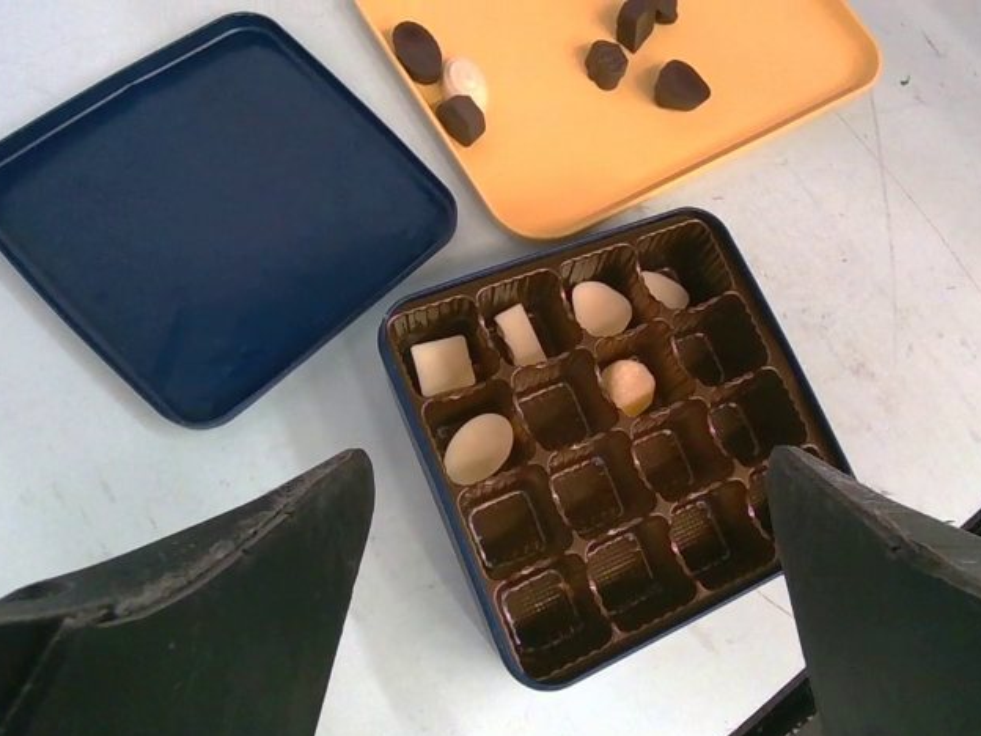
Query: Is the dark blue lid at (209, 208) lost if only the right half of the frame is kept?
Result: yes
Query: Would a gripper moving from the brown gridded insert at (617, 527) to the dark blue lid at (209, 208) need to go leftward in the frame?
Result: yes
